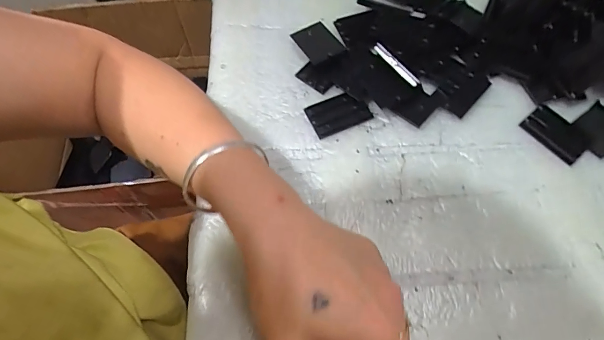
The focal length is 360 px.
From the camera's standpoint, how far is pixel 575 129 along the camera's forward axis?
12.61 inches

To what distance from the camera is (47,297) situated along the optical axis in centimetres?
19.5

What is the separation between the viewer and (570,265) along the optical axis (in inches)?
10.98

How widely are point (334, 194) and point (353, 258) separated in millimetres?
110

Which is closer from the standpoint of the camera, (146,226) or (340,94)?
(340,94)

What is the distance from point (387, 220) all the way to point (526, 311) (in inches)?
4.61

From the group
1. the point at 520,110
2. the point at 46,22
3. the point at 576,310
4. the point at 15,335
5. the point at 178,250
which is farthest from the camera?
the point at 178,250

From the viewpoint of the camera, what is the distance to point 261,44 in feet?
1.212

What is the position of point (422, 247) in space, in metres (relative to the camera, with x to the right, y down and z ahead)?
(0.094, 0.061, 0.285)

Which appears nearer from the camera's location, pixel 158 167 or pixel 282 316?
pixel 282 316

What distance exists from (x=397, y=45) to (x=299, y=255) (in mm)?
242

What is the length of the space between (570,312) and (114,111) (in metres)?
0.355

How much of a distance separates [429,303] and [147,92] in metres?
0.251

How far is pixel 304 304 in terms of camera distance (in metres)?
0.177

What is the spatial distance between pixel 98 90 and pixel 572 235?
37.6cm

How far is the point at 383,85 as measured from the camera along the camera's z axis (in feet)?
1.076

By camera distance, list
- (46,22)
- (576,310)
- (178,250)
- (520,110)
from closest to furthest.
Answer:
1. (46,22)
2. (576,310)
3. (520,110)
4. (178,250)

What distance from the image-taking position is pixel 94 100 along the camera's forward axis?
257 mm

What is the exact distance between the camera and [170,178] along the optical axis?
0.770 feet

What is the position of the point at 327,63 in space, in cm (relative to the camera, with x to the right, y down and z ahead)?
(2.4, -10.1, 34.2)

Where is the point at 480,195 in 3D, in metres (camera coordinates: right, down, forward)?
(0.149, 0.021, 0.303)

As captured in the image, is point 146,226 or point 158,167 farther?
point 146,226

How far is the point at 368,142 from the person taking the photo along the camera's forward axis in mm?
323
